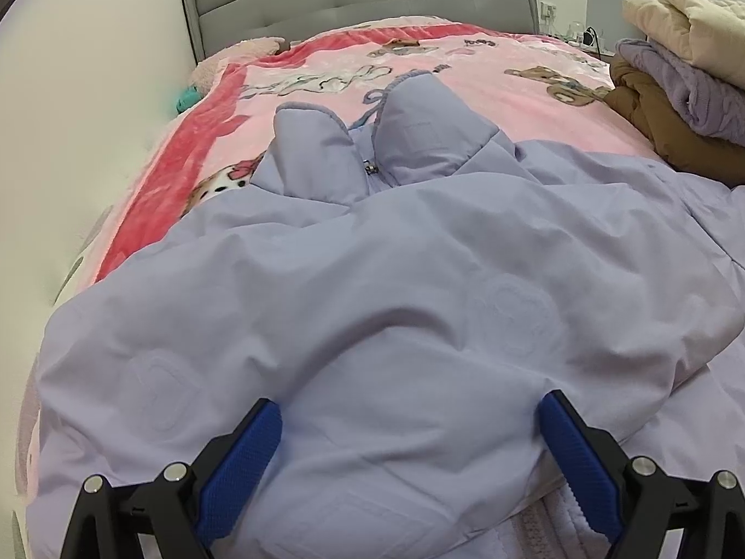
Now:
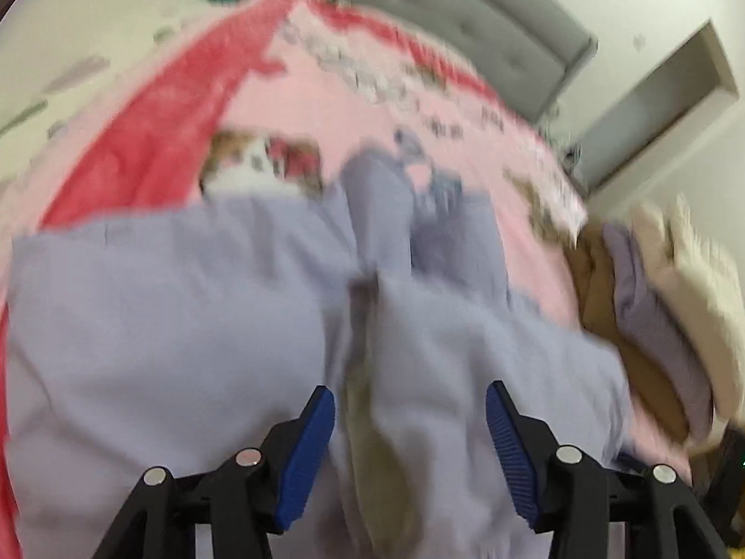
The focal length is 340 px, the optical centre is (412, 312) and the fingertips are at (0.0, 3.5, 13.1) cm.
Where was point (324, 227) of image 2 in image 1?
[256, 191]
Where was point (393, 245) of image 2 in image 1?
[315, 167]
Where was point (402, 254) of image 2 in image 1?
[331, 170]
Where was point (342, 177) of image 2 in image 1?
[270, 147]
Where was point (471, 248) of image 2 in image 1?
[413, 115]
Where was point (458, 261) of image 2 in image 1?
[407, 136]
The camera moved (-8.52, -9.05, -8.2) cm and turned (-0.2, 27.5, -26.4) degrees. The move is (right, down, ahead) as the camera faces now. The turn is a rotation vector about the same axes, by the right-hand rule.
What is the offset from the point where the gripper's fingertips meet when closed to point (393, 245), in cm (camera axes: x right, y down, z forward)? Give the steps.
Match in image 1: (315, 167)
Lens distortion: too large to triangulate
Depth by eye ≈ 24.6 cm
Right of the camera = (x - centre x) · depth / focal length = (393 - 412) · 24.6 / 340 = -1.4 cm
Down from the camera = (y - centre y) · depth / focal length = (245 - 312) · 24.6 / 340 = -4.8 cm
From the fingertips = (right, down, depth) - fingertips = (-1.4, -4.8, 24.6) - (0.0, 3.5, 13.1) = (-1.4, -8.3, 11.5) cm
Between the fingers? no
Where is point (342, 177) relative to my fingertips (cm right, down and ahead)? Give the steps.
Match in image 1: (270, 147)
Lens distortion: too large to triangulate
Depth by eye ≈ 25.5 cm
Right of the camera ≈ -5.6 cm
Down from the camera ≈ -10.9 cm
From the fingertips = (right, down, depth) - fingertips = (-5.6, -10.9, 25.5) - (0.0, 3.5, 13.1) = (-5.6, -14.4, 12.4) cm
Between the fingers? no
